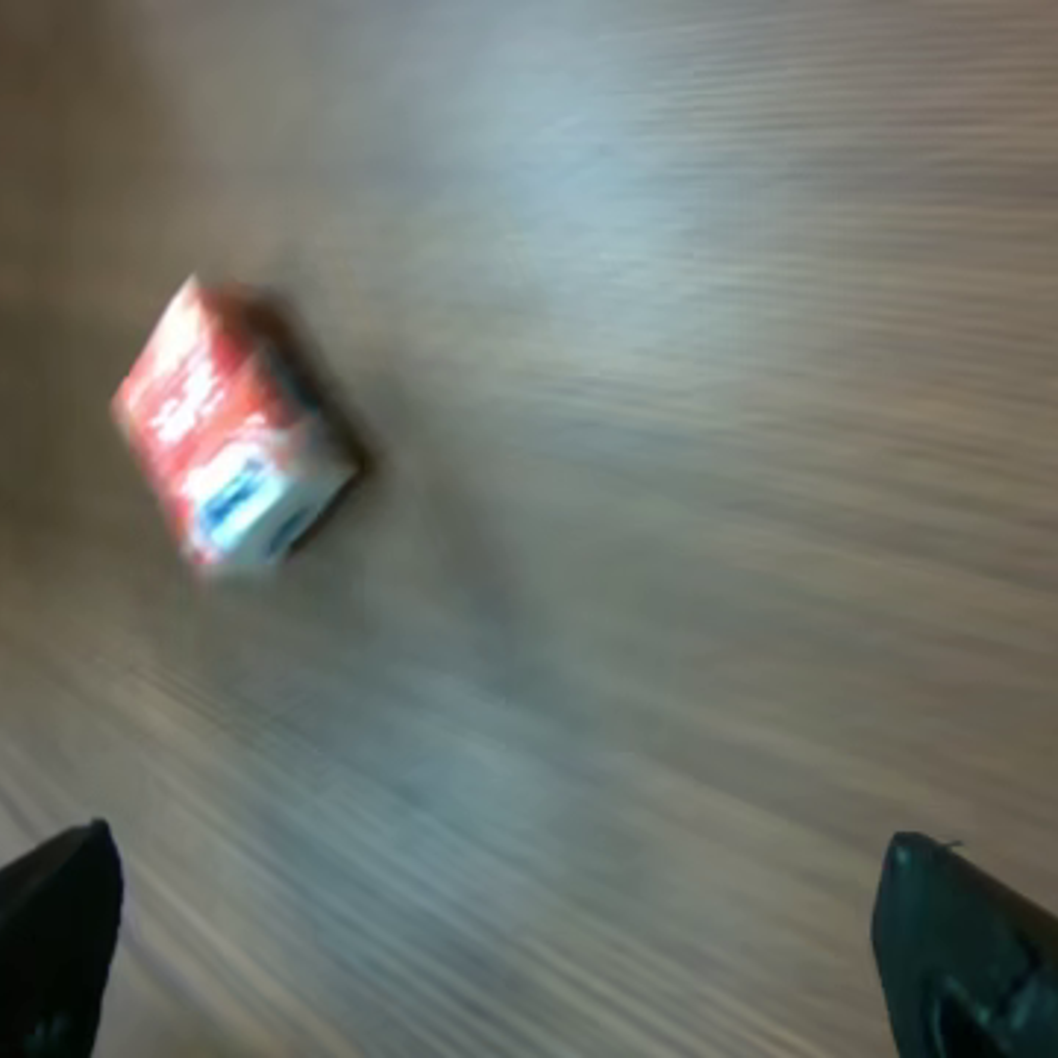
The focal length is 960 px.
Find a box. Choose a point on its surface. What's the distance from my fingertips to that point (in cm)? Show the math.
Where the fingertips would meet: pixel (494, 876), depth ≈ 9.5 cm
Box: pixel (242, 451), depth ≈ 26.6 cm
Forward = object depth − fingertip depth = 26.6 − 9.5 = 17.1 cm
Right of the fingertips ≈ -7.1 cm
Down from the fingertips ≈ -5.6 cm
Distance = √(forward² + right² + down²) = √(17.1² + (-7.1)² + (-5.6)²) = 19.3 cm
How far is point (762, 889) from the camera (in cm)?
21.5
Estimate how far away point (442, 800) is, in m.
0.273
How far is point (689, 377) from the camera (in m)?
0.213
